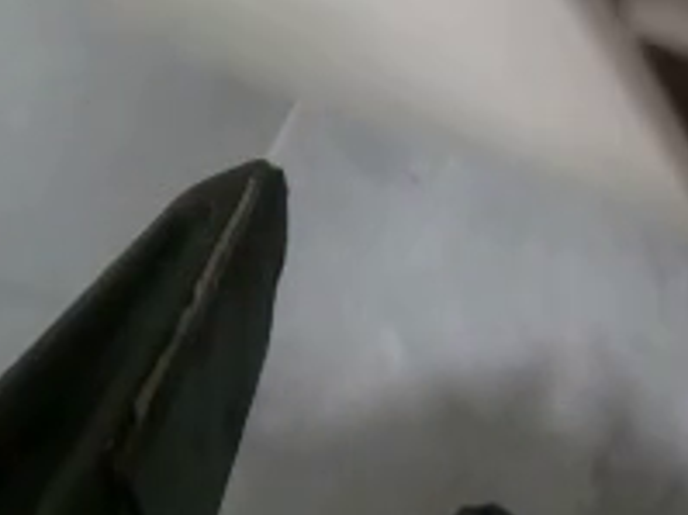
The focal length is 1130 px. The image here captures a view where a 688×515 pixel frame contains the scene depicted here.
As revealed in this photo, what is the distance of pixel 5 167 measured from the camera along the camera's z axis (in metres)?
0.819

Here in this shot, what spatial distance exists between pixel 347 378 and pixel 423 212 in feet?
0.475

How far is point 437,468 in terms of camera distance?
34.56 inches

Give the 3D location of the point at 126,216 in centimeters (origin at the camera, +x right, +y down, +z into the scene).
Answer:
(-15.5, -3.2, 91.4)

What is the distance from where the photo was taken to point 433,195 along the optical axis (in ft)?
3.033

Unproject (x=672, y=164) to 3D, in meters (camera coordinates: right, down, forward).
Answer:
(0.163, -0.047, 0.549)

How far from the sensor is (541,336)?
0.855 m

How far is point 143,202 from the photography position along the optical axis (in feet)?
3.028

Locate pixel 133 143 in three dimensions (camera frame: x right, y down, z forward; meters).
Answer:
(-0.147, -0.085, 0.892)

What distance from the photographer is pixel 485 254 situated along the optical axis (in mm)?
891

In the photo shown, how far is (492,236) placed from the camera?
0.891 metres

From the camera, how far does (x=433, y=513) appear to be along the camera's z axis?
0.872 m

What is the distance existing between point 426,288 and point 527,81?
0.427m

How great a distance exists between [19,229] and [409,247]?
278 mm

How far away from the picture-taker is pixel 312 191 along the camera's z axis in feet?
3.226

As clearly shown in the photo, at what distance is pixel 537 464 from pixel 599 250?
6.57 inches
